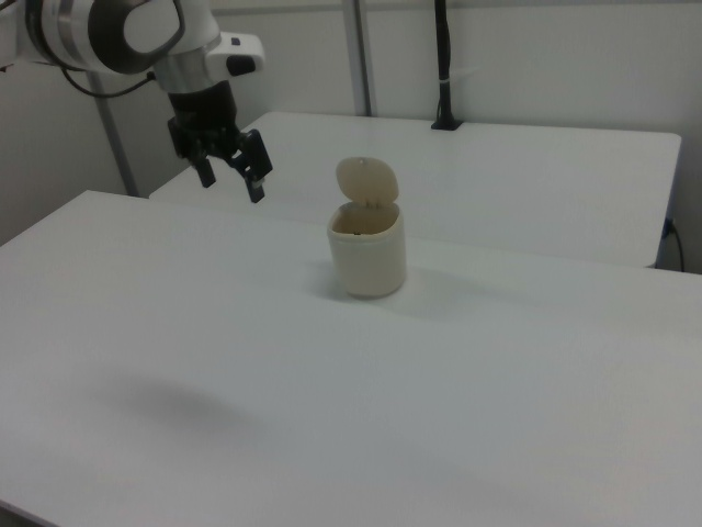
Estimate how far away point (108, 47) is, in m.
0.65
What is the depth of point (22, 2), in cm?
67.6
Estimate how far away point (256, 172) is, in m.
0.83
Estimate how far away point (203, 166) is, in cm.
91.3
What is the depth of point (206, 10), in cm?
74.3
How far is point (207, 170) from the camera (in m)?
0.92
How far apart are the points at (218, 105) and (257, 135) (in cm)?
5.8
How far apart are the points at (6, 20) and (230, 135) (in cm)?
26.5
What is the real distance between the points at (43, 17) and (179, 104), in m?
0.17
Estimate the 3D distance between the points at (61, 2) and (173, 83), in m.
0.15
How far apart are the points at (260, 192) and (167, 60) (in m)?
0.21
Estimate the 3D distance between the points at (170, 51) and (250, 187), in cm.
19.9
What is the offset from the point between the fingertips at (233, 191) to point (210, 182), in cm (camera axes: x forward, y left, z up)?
2.0, 3.6, 1.4
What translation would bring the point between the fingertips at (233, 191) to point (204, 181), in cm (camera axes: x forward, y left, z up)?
1.1, 4.1, 1.5
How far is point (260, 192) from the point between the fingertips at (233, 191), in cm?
5.6
